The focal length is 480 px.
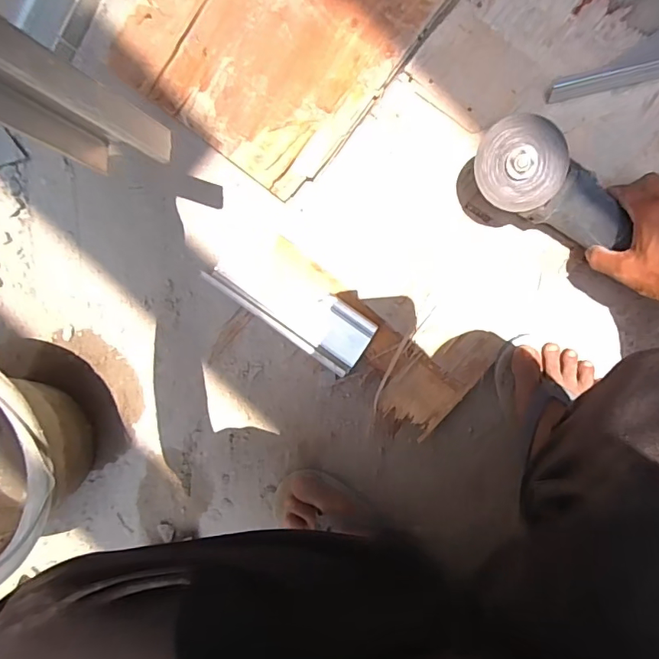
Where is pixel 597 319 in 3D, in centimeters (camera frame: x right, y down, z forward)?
(31.6, -0.9, 53.2)

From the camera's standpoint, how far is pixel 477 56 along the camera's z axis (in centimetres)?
55.9

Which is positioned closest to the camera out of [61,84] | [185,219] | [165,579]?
[165,579]

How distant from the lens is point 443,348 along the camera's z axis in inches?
22.21

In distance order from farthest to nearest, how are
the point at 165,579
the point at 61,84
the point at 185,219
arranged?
the point at 185,219
the point at 61,84
the point at 165,579

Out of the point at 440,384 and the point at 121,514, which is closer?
the point at 440,384

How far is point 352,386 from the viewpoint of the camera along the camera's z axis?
0.59 m

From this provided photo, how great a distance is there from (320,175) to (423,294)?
193 millimetres

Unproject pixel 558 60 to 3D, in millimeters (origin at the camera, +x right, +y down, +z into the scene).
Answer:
(263, -304, 537)

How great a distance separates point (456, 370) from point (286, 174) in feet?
1.04

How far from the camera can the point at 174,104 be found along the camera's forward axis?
628 mm

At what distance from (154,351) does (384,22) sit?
0.50 metres

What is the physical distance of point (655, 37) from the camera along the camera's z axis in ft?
1.72

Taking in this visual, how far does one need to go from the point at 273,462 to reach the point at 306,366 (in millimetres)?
133

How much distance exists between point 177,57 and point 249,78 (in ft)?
0.32

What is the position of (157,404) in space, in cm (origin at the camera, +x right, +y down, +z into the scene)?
(-22.5, 10.5, 65.9)

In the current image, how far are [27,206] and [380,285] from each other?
0.49 metres

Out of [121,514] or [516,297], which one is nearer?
[516,297]

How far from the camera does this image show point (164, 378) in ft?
2.15

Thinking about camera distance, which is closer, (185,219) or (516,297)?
(516,297)

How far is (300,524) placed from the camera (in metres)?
0.60

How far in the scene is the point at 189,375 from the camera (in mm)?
647

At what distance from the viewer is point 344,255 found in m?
0.59
